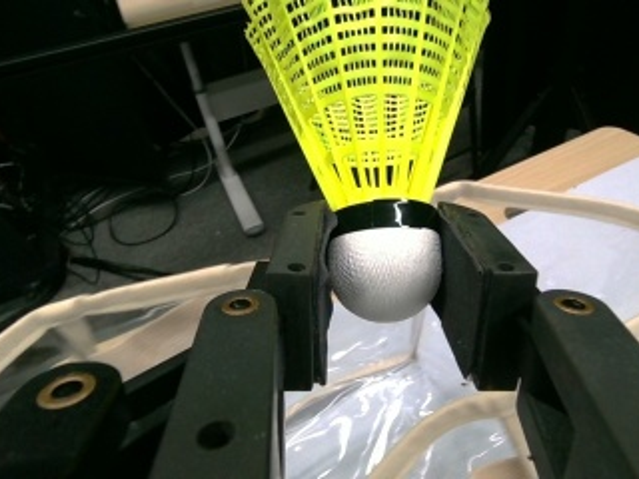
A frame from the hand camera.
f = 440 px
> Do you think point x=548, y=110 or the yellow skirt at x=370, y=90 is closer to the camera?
The yellow skirt at x=370, y=90.
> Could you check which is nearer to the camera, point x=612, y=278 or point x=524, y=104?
Point x=612, y=278.
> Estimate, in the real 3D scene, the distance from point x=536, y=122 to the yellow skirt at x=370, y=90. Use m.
1.57m.
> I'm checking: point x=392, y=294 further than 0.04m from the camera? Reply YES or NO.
YES.
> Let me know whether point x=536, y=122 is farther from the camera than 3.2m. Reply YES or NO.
NO.
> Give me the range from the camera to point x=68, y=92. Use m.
1.46m.
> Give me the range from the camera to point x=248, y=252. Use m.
1.49m.
